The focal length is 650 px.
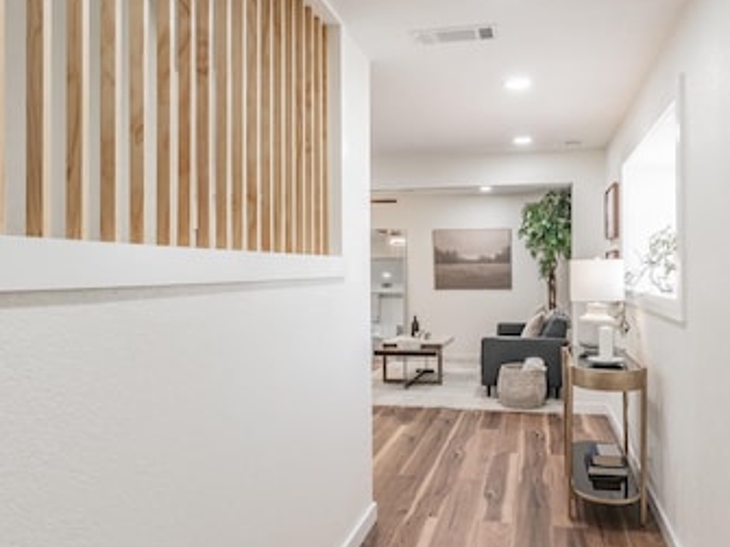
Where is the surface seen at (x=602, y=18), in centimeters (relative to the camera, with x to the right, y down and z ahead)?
(106, -113, 281)

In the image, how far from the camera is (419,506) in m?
3.48

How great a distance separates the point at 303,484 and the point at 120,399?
114 cm

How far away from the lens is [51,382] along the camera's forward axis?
1154 millimetres

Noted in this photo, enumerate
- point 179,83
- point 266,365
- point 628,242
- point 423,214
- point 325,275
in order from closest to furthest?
1. point 179,83
2. point 266,365
3. point 325,275
4. point 628,242
5. point 423,214

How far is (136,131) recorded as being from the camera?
1.49 meters

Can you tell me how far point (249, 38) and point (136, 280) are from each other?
3.53ft

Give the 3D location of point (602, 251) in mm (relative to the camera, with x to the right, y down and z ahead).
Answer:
(2182, -201, 5782)

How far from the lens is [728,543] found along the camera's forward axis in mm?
2011

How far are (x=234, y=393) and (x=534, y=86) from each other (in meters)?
2.91

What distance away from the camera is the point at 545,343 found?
20.1 feet

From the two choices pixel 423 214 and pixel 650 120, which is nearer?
pixel 650 120

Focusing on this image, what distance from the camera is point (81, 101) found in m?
1.30

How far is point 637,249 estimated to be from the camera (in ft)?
14.5

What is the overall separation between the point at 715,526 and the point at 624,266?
101 inches

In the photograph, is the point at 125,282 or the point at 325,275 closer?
the point at 125,282

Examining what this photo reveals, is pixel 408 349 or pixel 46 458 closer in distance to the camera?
pixel 46 458

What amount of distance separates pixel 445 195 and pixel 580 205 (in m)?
3.23

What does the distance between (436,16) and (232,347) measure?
181cm

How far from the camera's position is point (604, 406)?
18.5 ft

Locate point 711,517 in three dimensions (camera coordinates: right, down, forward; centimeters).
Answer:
(125, 88, 223)

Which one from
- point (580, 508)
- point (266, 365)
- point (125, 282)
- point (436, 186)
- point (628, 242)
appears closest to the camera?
point (125, 282)

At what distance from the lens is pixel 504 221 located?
8.98 m
